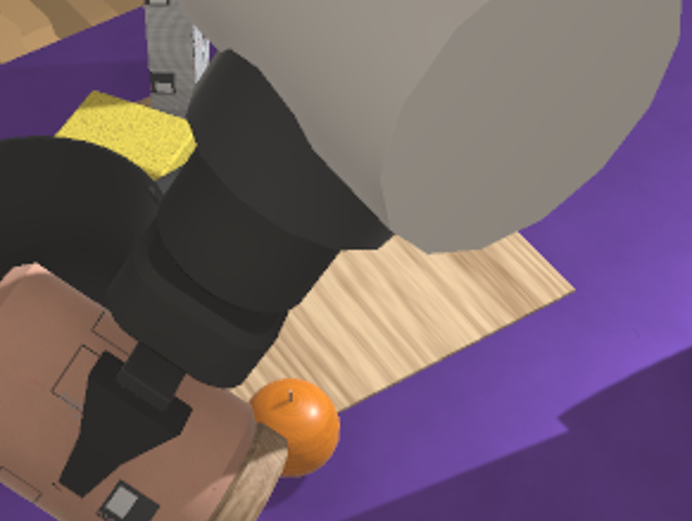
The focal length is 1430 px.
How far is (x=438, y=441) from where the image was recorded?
97.6cm

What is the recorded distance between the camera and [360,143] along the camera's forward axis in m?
0.387

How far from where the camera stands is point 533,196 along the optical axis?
438 mm

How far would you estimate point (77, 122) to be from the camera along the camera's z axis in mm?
1117

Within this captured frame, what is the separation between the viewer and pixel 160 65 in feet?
3.669

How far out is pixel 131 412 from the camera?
47.0 cm

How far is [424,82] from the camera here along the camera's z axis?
1.206 ft

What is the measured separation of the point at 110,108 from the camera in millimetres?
1129
